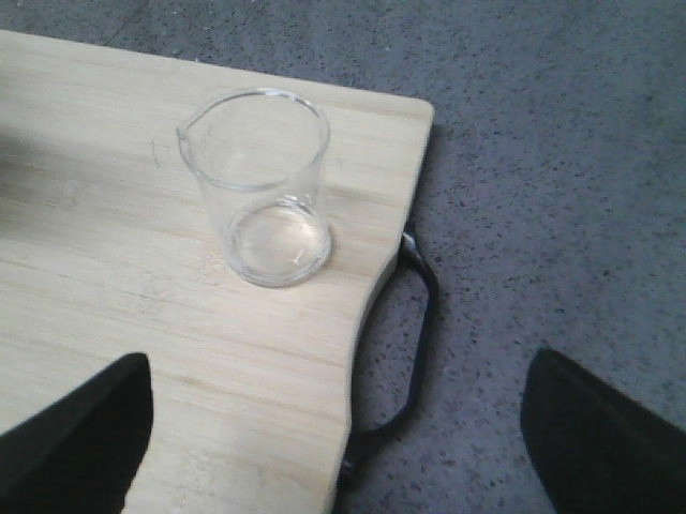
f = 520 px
Tell me how much farther the gripper must advance to line up with the pale wooden board @ (113, 270). Answer: 9.7 centimetres
Operator check: the pale wooden board @ (113, 270) left or right of TCP? Answer: Left
